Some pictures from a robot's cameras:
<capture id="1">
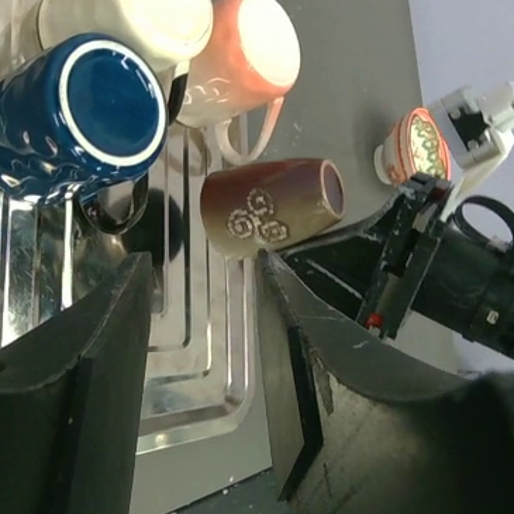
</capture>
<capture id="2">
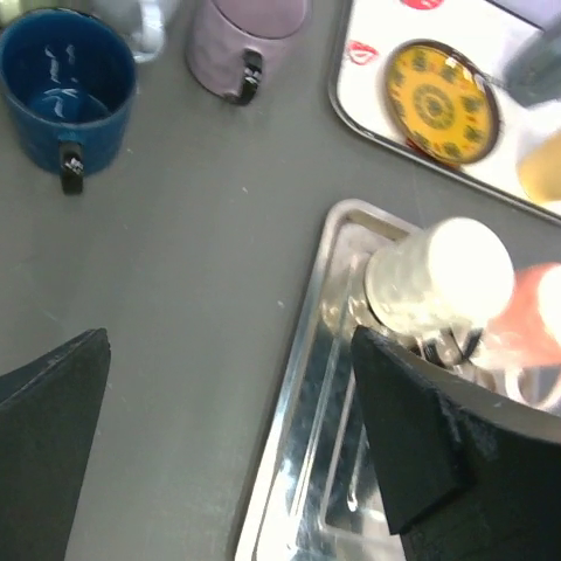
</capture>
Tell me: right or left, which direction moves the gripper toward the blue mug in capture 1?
left
